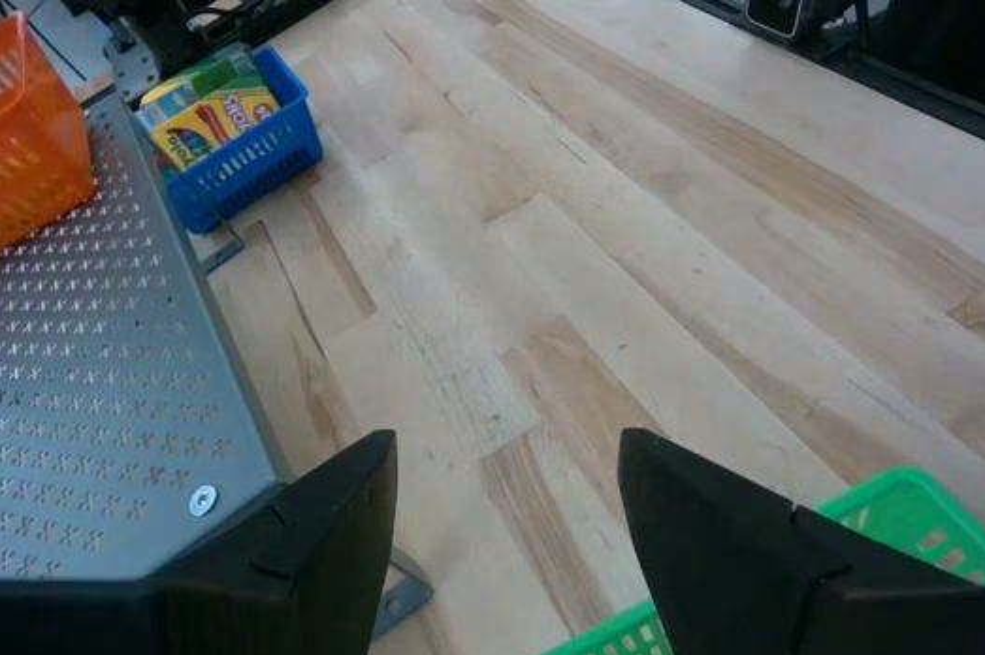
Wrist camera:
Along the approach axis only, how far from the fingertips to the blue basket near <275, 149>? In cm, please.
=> around 39.5 centimeters
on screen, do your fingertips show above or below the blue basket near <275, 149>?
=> below
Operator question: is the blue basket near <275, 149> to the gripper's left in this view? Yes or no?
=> yes
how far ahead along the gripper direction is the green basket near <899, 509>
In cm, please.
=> around 7.5 centimeters
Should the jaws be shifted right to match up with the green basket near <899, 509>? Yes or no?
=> yes
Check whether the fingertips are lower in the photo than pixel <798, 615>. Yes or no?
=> no
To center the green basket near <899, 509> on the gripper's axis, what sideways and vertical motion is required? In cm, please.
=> 13.8 centimeters right and 6.5 centimeters down
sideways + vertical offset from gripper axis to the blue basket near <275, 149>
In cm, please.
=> 15.0 centimeters left and 3.7 centimeters up
